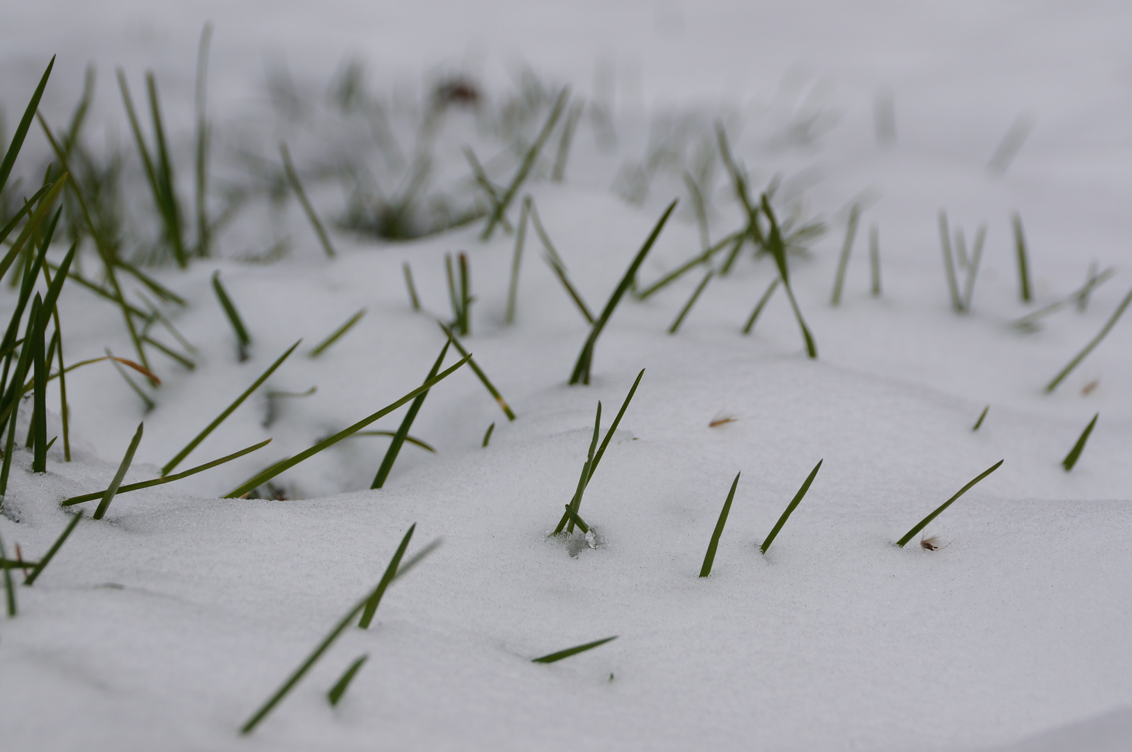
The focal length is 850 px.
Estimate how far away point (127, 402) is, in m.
0.271
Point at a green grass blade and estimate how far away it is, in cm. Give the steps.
Position in the image: (338, 436)
Edge pixels: (224, 498), (469, 358)
Size in the image = √((469 - 224)² + (498 - 358)²) = 282 px
Real size ≈ 6.5 cm
Depth = focal length · real size / size in the image = 850 · 6.5 / 282 = 19.6 cm
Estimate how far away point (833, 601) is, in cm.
18.5
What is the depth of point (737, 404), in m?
0.244
